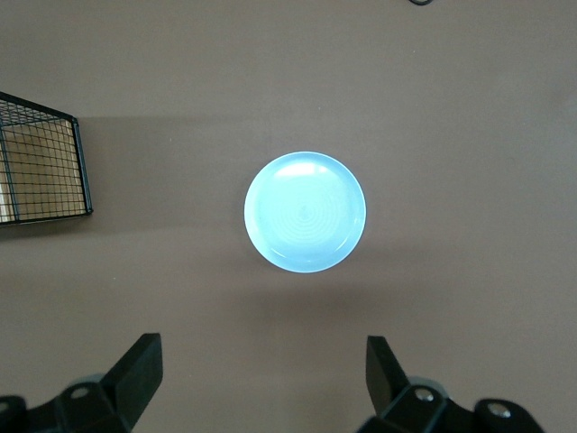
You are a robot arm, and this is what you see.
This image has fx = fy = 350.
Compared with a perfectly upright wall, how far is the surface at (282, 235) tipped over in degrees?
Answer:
Roughly 87°.
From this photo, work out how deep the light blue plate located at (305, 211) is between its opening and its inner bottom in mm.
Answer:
Roughly 13 mm.
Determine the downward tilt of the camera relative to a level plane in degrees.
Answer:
Roughly 84°.
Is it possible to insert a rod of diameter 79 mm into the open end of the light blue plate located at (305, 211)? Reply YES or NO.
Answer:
YES.
